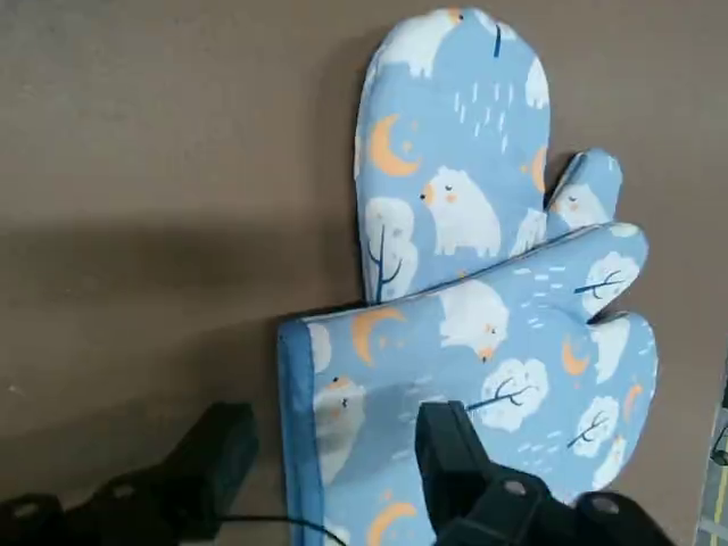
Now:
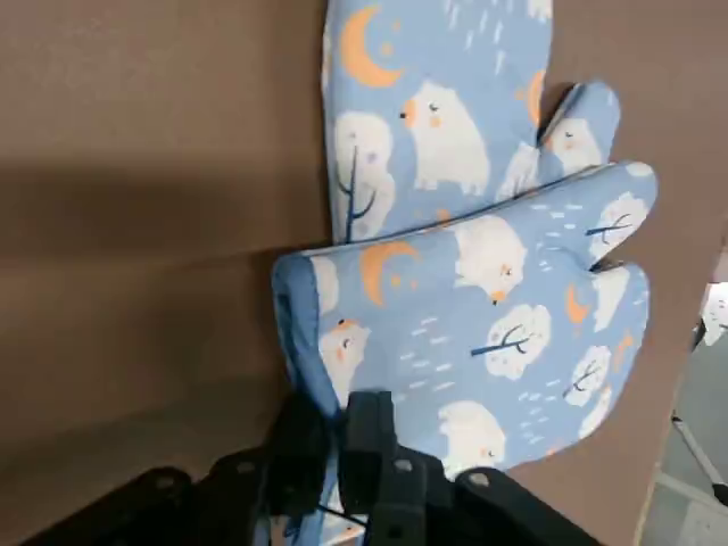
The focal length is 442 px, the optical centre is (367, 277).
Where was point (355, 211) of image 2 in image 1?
[384, 277]
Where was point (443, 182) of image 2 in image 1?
[459, 248]
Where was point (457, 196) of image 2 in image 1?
[473, 258]
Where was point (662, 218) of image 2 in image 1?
[676, 265]
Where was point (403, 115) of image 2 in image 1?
[422, 196]
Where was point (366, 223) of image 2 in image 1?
[394, 287]
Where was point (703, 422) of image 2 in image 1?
out of view
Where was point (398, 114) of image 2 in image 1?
[419, 196]
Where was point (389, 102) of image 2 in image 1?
[410, 187]
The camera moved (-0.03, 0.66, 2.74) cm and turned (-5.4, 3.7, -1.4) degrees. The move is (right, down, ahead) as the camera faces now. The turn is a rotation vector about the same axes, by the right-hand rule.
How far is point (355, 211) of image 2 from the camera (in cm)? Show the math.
Match in image 1: (384, 277)
Lens distortion: small
With the camera's turn undone = (384, 277) rotated by (5.4, -3.7, 1.4) degrees = (356, 235)
Parallax in y = 235 - 211 = 24 px
Pixels from centre = 235 - 277 = -42 px
Depth = (focal length * move down - pixels from centre * move ahead) / parallax = (442 * 0.66 - (-42) * 2.74) / 24 = (291.72 - (-115.08)) / 24 = 406.8 / 24 = 16.9 cm
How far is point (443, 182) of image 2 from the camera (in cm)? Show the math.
Match in image 1: (459, 248)
Lens distortion: small
With the camera's turn undone = (459, 248) rotated by (5.4, -3.7, 1.4) degrees = (432, 208)
Parallax in y = 208 - 182 = 26 px
Pixels from centre = 208 - 277 = -69 px
Depth = (focal length * move down - pixels from centre * move ahead) / parallax = (442 * 0.66 - (-69) * 2.74) / 26 = (291.72 - (-189.06)) / 26 = 480.78 / 26 = 18.5 cm
